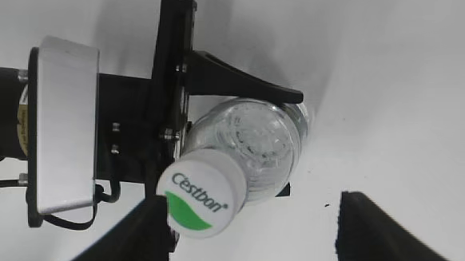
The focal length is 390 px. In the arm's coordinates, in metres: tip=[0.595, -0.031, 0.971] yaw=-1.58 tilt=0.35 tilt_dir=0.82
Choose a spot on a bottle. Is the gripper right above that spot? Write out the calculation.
Bottle: pixel (242, 149)
Where the gripper would land: (293, 160)
Offset right in the picture: about -0.022 m
Offset up in the picture: about 0.008 m
Picture right, in the arm's axes = (cos(yaw), sin(yaw)) = (cos(-1.58), sin(-1.58)) = (-0.009, -1.000)
Picture up, in the arm's axes = (-sin(yaw), cos(yaw)) = (1.000, -0.009)
Move = offset right * picture right + offset up * picture up = -0.022 * (-0.009, -1.000) + 0.008 * (1.000, -0.009) = (0.008, 0.022) m
New position = tip + move = (0.595, -0.031) + (0.008, 0.022) = (0.603, -0.009) m
Distance to move = sqrt(0.008^2 + 0.022^2) = 0.023 m
Lined up (within 0.02 m)? 0.023 >= 0.02, so no
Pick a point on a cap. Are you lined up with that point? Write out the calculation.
Cap: pixel (203, 187)
Where the gripper would land: (293, 160)
Offset right in the picture: about -0.020 m
Offset up in the picture: about 0.007 m, after correcting for the viewing angle (in raw pixels, the point is below the landing spot)
Picture right, in the arm's axes = (cos(yaw), sin(yaw)) = (cos(-1.58), sin(-1.58)) = (-0.009, -1.000)
Picture up, in the arm's axes = (-sin(yaw), cos(yaw)) = (1.000, -0.009)
Move = offset right * picture right + offset up * picture up = -0.020 * (-0.009, -1.000) + 0.007 * (1.000, -0.009) = (0.007, 0.020) m
New position = tip + move = (0.595, -0.031) + (0.007, 0.020) = (0.602, -0.011) m
Distance to move = sqrt(0.007^2 + 0.020^2) = 0.021 m
Lined up (within 0.02 m)? 0.021 >= 0.02, so no
